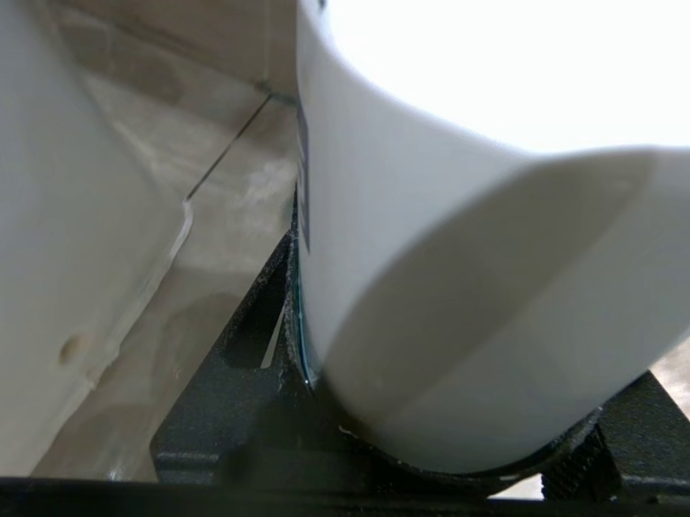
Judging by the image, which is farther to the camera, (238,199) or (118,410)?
(238,199)

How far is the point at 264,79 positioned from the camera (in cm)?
42.5

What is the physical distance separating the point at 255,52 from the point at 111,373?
11.46 inches

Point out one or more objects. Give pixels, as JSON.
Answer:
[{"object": "white bottle", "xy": [483, 287]}]

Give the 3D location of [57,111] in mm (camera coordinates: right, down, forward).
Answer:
(-118, -61, 193)

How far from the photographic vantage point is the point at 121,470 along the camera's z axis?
0.228 meters

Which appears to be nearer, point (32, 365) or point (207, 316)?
point (32, 365)

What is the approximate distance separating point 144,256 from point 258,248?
7.7 cm

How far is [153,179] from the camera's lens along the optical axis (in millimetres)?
286

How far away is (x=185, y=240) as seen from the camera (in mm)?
322

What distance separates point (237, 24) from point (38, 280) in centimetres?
27.8

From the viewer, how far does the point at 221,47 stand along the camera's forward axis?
1.378 feet

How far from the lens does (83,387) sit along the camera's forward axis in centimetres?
24.7

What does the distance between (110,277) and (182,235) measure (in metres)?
0.069

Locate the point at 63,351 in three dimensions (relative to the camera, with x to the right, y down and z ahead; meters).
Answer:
(-0.144, 0.048, 0.240)

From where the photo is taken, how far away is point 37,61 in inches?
6.92

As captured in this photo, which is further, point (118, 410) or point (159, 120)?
point (159, 120)

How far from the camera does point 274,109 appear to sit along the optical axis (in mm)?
433
